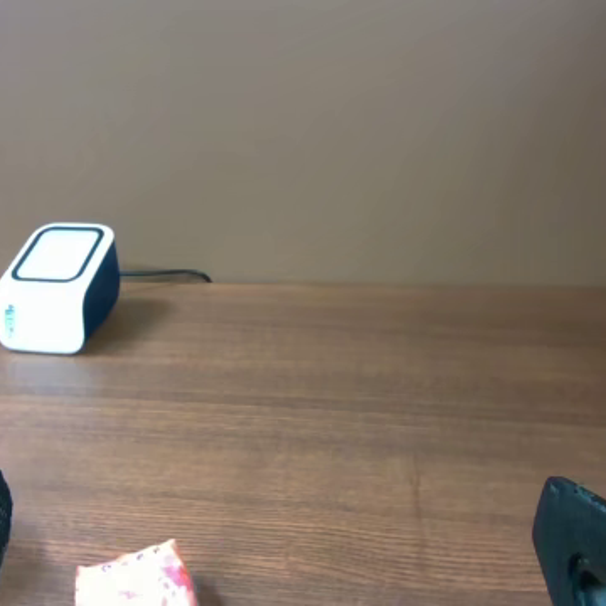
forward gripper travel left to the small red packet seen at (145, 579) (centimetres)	10.5
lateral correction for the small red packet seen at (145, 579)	left
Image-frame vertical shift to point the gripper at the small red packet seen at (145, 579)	down
